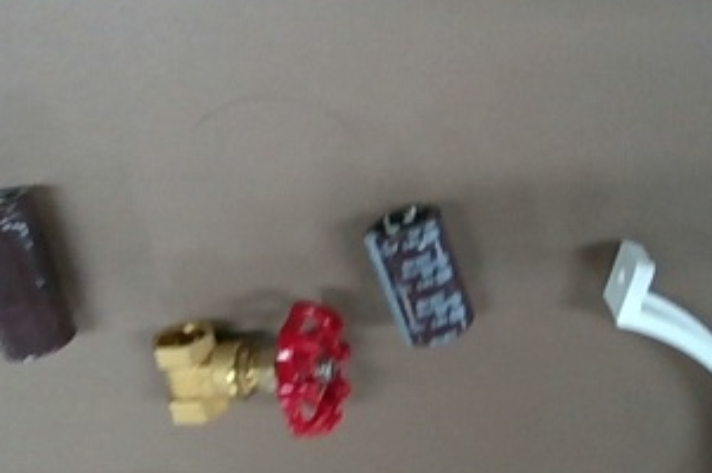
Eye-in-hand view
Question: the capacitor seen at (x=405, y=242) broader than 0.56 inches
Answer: yes

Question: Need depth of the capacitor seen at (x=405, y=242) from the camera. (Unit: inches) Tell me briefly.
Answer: It's roughly 13.0 inches from the lens.

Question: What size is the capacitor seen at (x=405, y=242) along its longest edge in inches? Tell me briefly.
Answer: close to 2.1 inches

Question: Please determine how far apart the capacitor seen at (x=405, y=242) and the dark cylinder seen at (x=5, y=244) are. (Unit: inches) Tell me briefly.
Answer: It comes to 5.8 inches.

